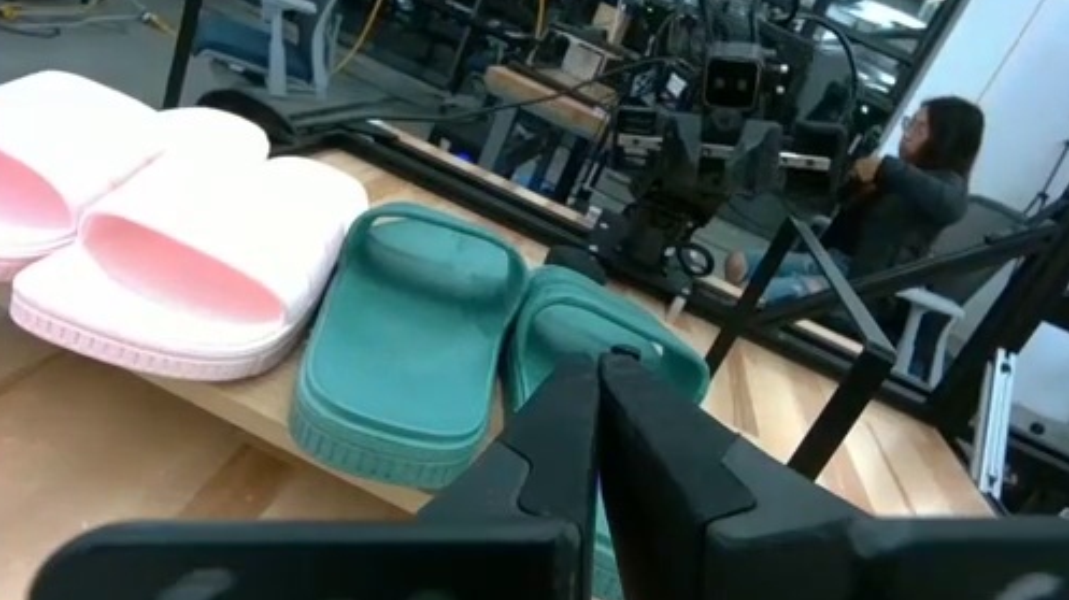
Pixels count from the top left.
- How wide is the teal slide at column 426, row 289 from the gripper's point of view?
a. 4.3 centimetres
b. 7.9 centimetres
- b. 7.9 centimetres
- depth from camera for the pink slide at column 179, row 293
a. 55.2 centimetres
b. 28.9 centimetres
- b. 28.9 centimetres
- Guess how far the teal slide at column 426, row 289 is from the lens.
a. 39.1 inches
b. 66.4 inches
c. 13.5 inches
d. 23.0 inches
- c. 13.5 inches
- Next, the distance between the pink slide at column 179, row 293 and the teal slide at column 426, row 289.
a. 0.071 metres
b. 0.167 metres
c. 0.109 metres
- c. 0.109 metres
